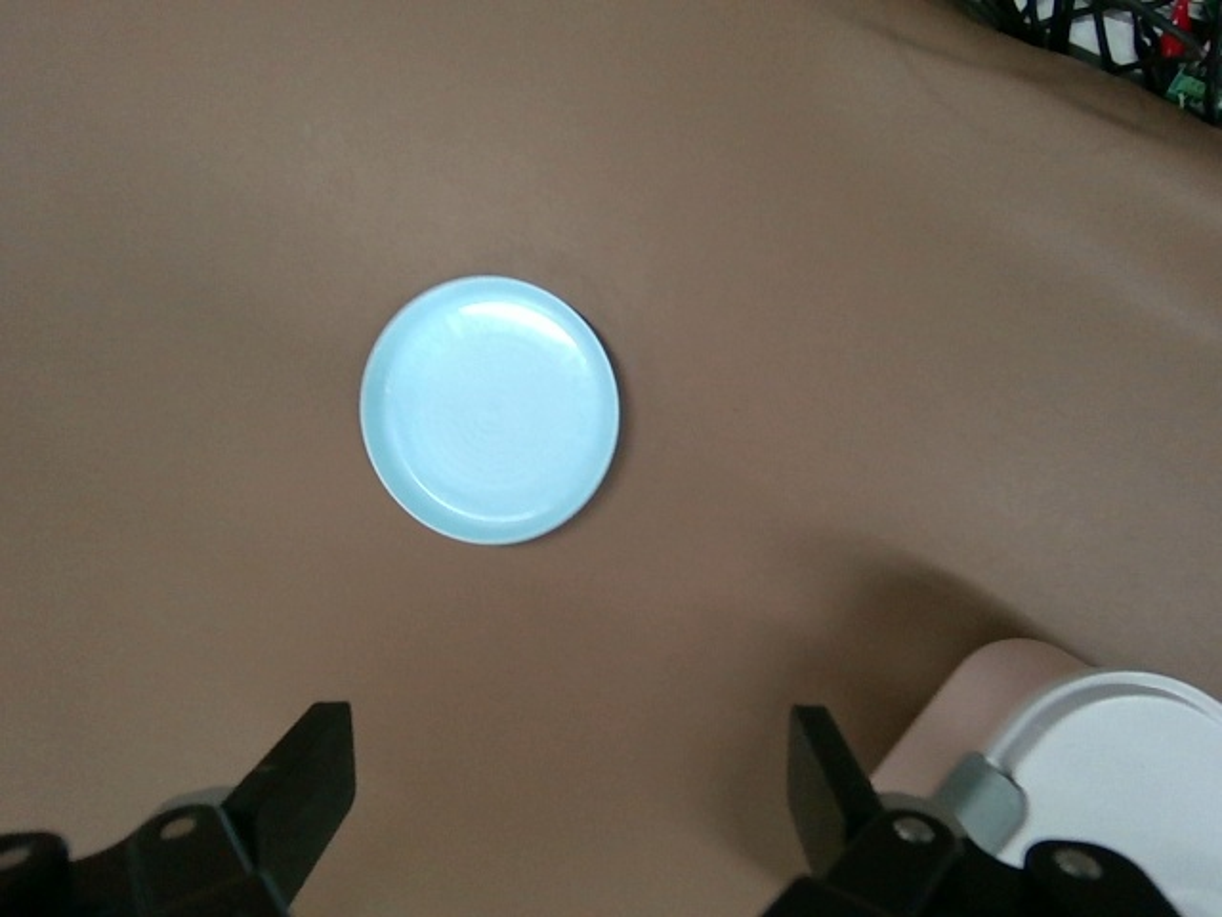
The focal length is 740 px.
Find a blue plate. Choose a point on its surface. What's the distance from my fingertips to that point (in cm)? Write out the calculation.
Where the fingertips would meet: pixel (570, 746), depth: about 16.4 cm
Blue plate: pixel (491, 411), depth: about 52.7 cm
Ahead = object depth - fingertip depth = 52.7 - 16.4 = 36.3 cm
Right of the fingertips: about -7.9 cm
Down from the fingertips: about -10.1 cm
Total distance = sqrt(ahead^2 + right^2 + down^2) = sqrt(36.3^2 + (-7.9)^2 + (-10.1)^2) = 38.5 cm
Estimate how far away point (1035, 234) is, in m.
0.478
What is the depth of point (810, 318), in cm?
50.1
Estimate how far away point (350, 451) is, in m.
0.551
